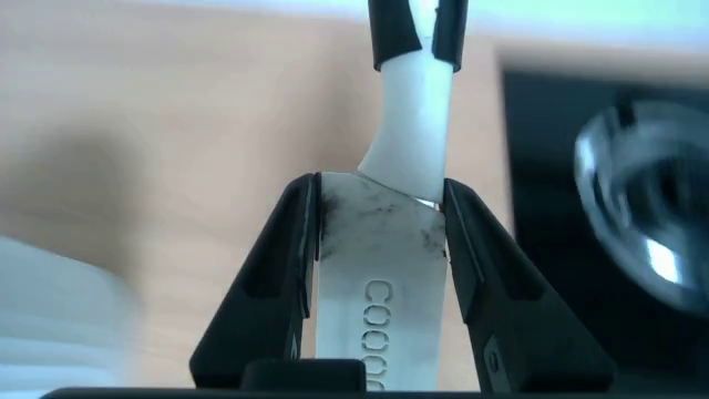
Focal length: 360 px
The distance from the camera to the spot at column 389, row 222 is 0.12 m.
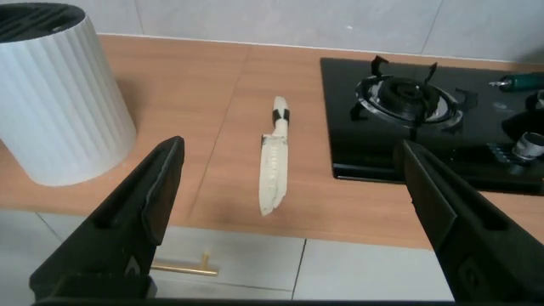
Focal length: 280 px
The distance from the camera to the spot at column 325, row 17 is 0.75 m.
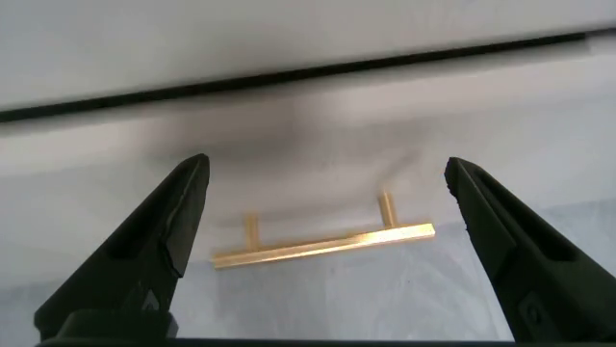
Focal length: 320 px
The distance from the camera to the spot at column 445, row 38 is 0.16 m.
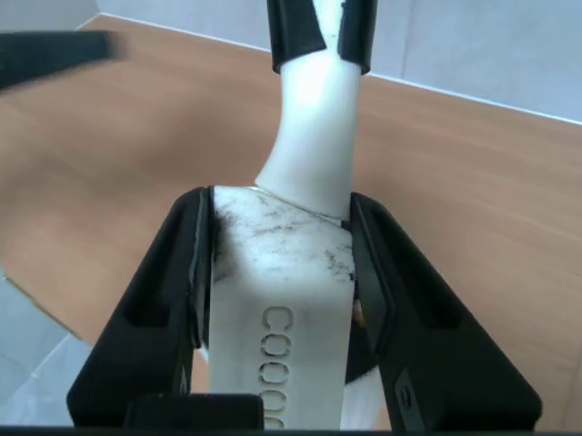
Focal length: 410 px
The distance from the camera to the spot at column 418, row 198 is 0.54 m.
